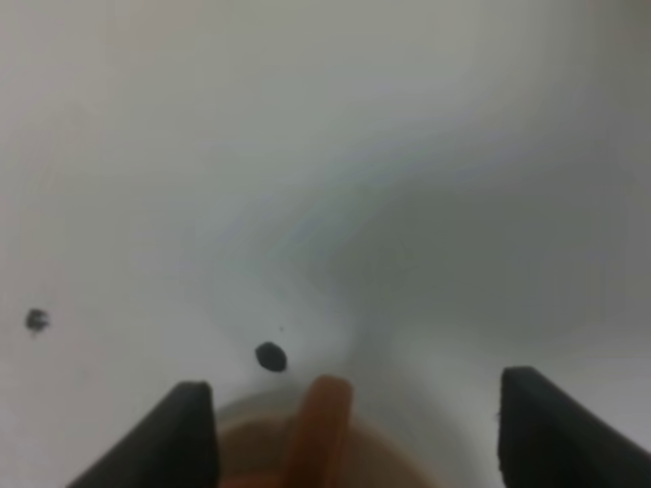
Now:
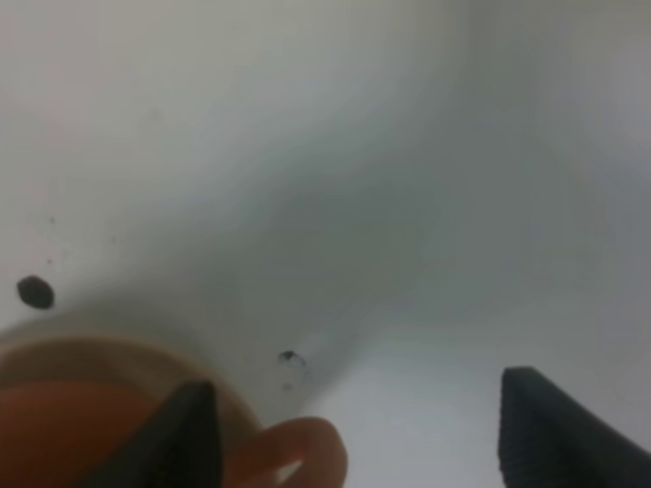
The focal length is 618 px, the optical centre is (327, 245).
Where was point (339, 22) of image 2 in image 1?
[529, 94]
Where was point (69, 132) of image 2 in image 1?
[293, 220]
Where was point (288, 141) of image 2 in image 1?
[486, 210]
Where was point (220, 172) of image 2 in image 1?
[423, 244]
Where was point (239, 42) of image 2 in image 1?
[434, 124]
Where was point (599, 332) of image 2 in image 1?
out of view
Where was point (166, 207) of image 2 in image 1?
[376, 280]
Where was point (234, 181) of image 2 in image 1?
[437, 252]
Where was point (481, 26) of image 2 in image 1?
out of view
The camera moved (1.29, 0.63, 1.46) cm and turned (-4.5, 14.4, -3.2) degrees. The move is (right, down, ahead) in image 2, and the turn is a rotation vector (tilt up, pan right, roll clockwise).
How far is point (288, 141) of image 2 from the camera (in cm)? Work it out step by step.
Same point in image 1: (486, 210)
Lens distortion: small
Without the rotation = (486, 210) rotated by (4.5, -14.4, 3.2) degrees = (331, 167)
Parallax in x = 331 − 288 = 43 px
Pixels from centre = 331 − 327 = 4 px
Depth = (focal length × move right − pixels from centre × move ahead) / parallax = (618 × 1.29 − 4 × 1.46) / 43 = (797.22 − 5.84) / 43 = 791.38 / 43 = 18.4 cm
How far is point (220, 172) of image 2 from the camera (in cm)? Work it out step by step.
Same point in image 1: (423, 244)
Lens distortion: small
Without the rotation = (423, 244) rotated by (4.5, -14.4, 3.2) degrees = (268, 196)
Parallax in x = 268 − 220 = 48 px
Pixels from centre = 268 − 327 = -59 px
Depth = (focal length × move right − pixels from centre × move ahead) / parallax = (618 × 1.29 − (-59) × 1.46) / 48 = (797.22 − (-86.14)) / 48 = 883.36 / 48 = 18.4 cm
